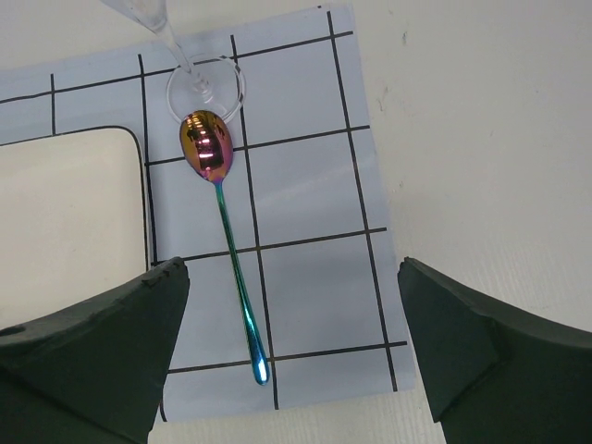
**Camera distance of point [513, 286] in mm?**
253

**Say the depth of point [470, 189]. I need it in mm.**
267

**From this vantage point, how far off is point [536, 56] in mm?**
278

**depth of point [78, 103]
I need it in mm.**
312

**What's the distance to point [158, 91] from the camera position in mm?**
306

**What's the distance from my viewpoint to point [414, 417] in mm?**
246

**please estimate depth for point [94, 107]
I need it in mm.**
309

